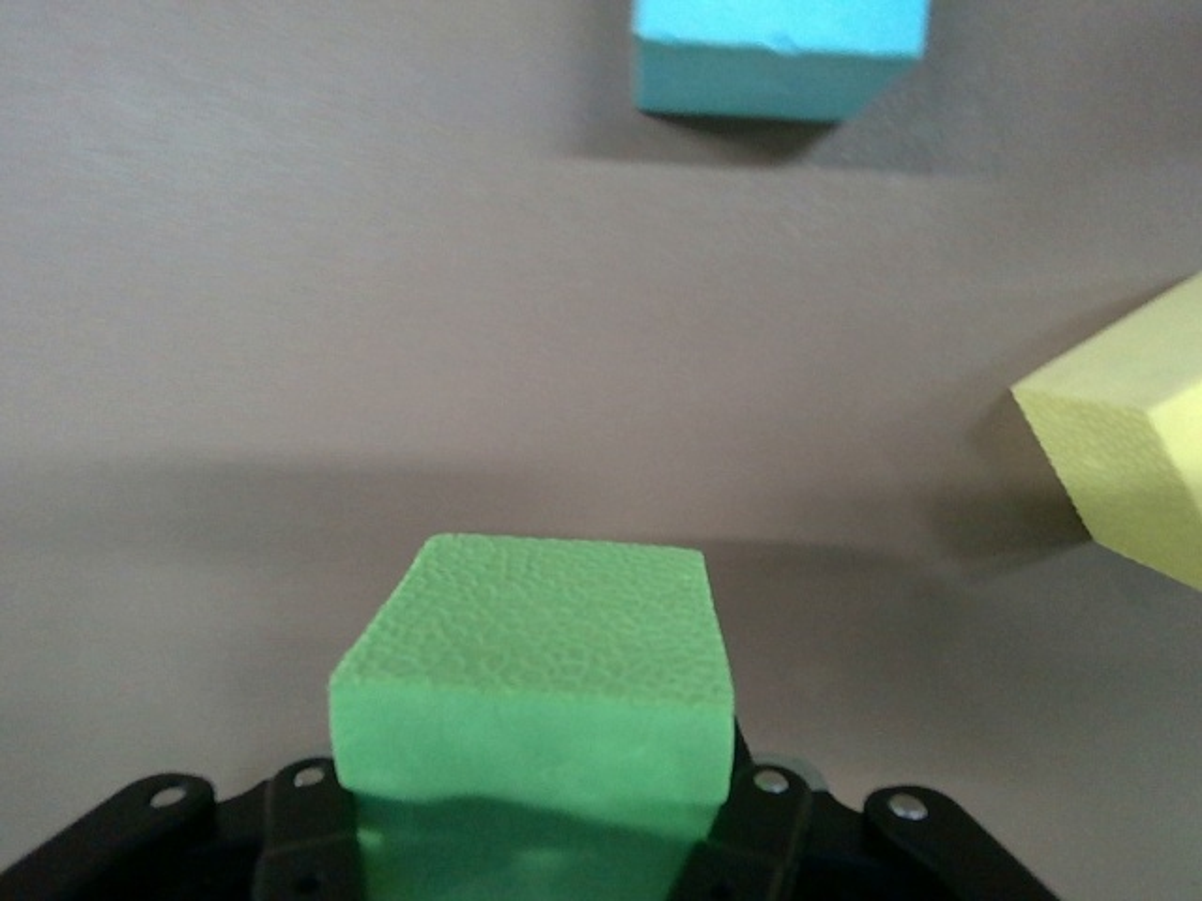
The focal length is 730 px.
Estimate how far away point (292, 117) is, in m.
0.21
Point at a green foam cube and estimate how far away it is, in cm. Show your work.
Location: (545, 674)
Opposite edges: (340, 663), (731, 695)
Size in the image = sqrt((731 - 340)**2 + (695 - 663)**2) = 392 px
Physical size ~ 5.8 cm
Distance = focal length * physical size / size in the image = 730 * 5.8 / 392 = 10.8 cm
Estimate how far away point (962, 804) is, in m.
0.25
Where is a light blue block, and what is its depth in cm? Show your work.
Location: (812, 61)
Opposite edges: (637, 61), (917, 61)
Size in the image = 917 - 637 = 280 px
Physical size ~ 6.0 cm
Distance = focal length * physical size / size in the image = 730 * 6.0 / 280 = 15.6 cm
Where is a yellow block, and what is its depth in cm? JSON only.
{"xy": [1112, 412], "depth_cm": 17.4}
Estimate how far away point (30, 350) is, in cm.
23.0
